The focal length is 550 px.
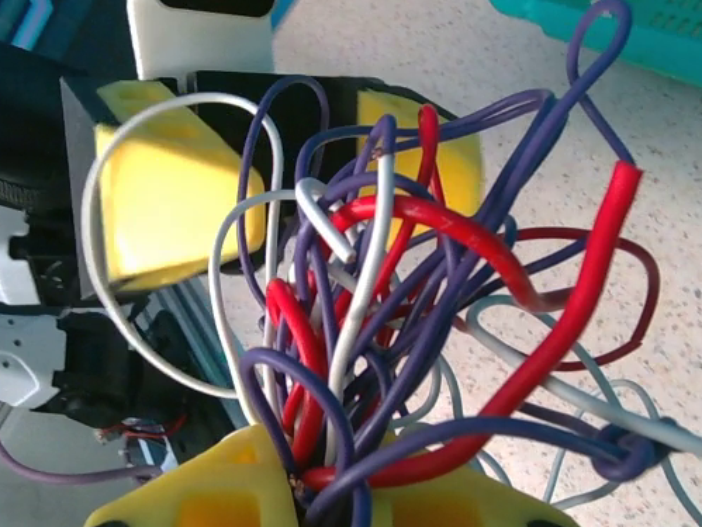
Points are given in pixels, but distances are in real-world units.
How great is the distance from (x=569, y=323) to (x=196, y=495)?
52 mm

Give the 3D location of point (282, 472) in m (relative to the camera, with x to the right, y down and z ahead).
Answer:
(-0.010, 0.029, 0.077)

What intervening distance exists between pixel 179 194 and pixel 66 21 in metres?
0.615

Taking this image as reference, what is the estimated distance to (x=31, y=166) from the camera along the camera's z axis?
212 mm

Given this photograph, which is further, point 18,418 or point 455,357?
point 18,418

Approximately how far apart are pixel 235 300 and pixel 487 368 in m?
0.272

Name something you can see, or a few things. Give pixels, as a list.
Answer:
- cables (387, 294)

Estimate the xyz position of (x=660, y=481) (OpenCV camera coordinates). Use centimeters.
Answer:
(15.9, 11.2, 29.2)

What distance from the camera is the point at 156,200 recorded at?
0.369 feet

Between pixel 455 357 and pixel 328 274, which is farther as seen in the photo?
pixel 455 357

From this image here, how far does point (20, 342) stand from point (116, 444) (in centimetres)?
23.9

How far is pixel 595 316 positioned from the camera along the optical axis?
13.16 inches

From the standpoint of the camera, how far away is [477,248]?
3.02 inches

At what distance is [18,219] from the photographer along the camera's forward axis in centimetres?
26.5

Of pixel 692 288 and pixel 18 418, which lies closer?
pixel 692 288

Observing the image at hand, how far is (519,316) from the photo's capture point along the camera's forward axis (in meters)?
0.362

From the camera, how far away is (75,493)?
626 millimetres

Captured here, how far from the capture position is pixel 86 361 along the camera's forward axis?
43.9 centimetres
